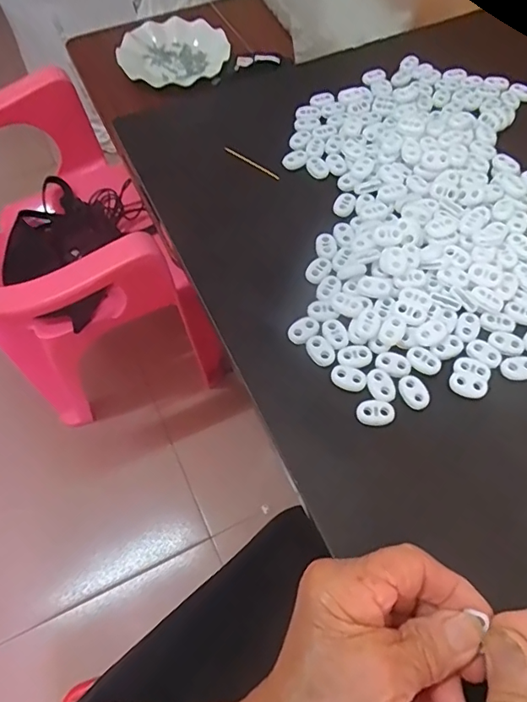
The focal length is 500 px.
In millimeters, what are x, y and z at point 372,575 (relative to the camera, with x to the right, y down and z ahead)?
(45, 93, 207)

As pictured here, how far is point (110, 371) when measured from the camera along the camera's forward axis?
1049 mm

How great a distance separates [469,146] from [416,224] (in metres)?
0.100

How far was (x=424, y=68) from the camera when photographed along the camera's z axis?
47.0 centimetres

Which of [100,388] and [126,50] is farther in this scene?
[100,388]

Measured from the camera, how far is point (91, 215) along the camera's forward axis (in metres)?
0.998

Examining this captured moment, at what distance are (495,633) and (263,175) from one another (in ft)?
1.121

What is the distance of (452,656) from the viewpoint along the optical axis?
210 mm

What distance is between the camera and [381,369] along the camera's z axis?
1.045ft

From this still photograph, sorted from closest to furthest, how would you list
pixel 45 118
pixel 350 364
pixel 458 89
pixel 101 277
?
pixel 350 364 < pixel 458 89 < pixel 101 277 < pixel 45 118

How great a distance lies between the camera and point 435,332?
1.066 ft

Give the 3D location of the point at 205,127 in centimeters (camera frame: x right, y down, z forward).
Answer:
(-5.0, -19.4, 43.2)

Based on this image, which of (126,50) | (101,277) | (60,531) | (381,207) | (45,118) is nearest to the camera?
(381,207)

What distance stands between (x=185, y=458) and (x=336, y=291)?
0.832m

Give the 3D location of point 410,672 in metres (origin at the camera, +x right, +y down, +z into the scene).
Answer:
(0.058, 0.127, 0.196)

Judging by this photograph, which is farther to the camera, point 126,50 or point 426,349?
point 126,50

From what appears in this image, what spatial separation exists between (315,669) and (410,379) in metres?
0.177

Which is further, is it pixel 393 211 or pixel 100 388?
pixel 100 388

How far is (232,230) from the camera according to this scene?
0.397m

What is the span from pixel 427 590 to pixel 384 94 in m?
0.415

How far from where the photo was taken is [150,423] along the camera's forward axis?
117.4 cm

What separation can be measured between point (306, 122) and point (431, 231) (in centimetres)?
16.0

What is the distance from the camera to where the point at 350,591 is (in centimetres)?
20.2
